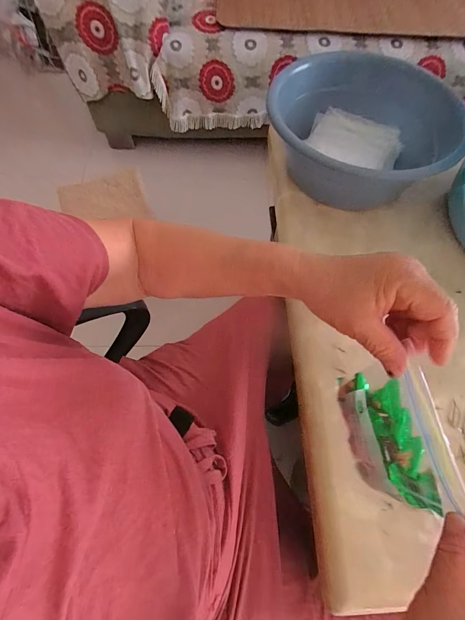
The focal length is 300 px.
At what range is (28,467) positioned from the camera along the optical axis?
0.175 meters

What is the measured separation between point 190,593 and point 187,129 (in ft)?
4.611

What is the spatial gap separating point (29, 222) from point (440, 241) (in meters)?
0.603

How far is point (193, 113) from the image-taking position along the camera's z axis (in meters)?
1.204

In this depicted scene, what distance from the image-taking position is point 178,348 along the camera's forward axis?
49.5 cm

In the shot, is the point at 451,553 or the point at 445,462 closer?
the point at 451,553

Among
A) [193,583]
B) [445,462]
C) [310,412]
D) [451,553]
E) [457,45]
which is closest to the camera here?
[451,553]

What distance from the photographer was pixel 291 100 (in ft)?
2.127

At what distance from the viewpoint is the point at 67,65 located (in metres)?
1.105

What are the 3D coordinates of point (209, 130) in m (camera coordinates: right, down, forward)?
(-0.090, -0.712, 1.261)

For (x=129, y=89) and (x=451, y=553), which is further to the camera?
(x=129, y=89)

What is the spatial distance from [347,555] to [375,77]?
79.3 centimetres

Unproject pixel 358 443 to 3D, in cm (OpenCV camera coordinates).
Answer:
(11.2, 12.0, 25.4)

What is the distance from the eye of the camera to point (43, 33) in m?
1.543

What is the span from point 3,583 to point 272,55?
1.443m

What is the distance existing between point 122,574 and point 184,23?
4.427 feet

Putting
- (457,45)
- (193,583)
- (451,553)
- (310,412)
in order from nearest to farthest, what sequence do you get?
(451,553) < (193,583) < (310,412) < (457,45)

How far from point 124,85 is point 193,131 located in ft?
0.908

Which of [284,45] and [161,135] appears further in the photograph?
[161,135]

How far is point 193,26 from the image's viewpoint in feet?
3.496

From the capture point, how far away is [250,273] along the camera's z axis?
0.270 metres

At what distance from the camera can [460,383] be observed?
0.412 metres

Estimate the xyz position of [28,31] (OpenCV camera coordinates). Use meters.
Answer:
(-0.937, -1.271, 1.517)
